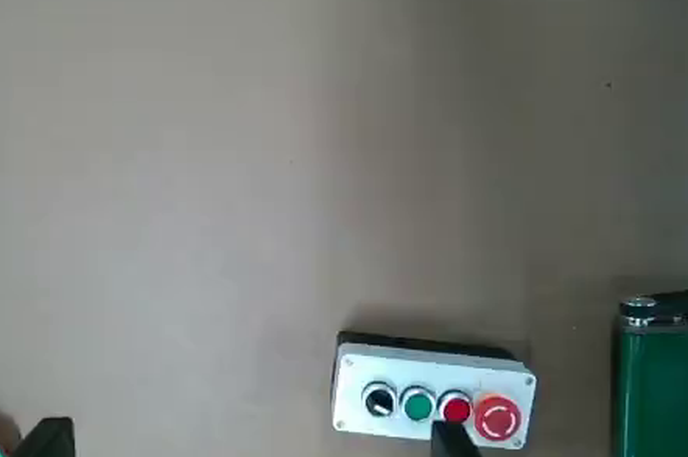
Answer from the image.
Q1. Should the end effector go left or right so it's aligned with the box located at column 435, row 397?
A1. right

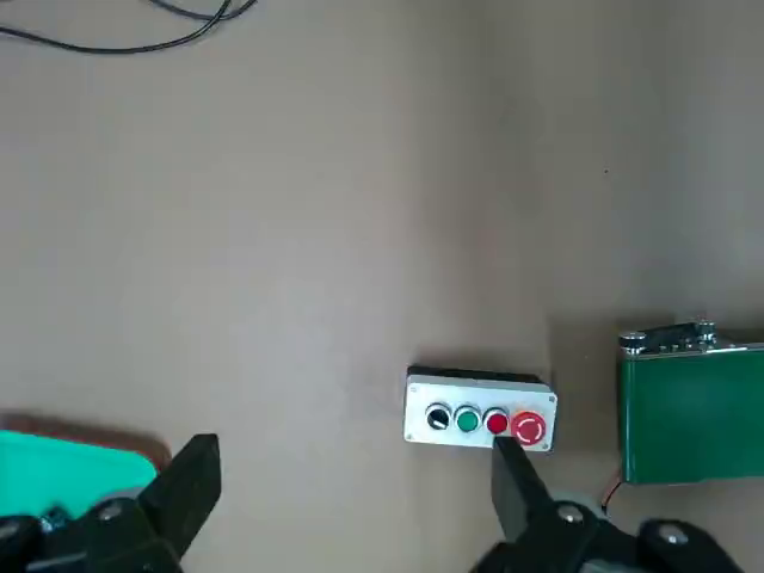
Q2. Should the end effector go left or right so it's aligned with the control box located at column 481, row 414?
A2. right

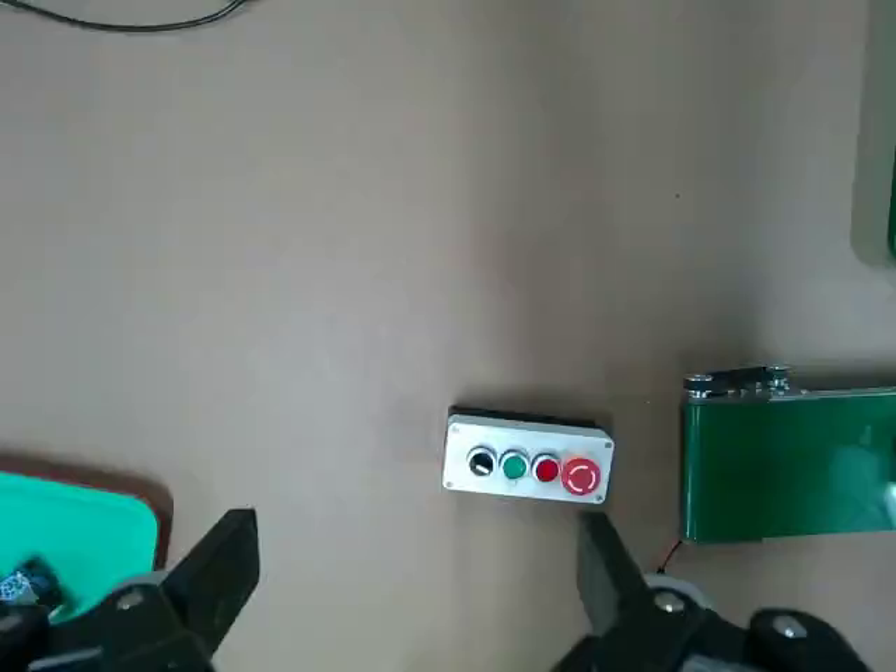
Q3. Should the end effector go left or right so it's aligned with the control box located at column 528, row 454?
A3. right

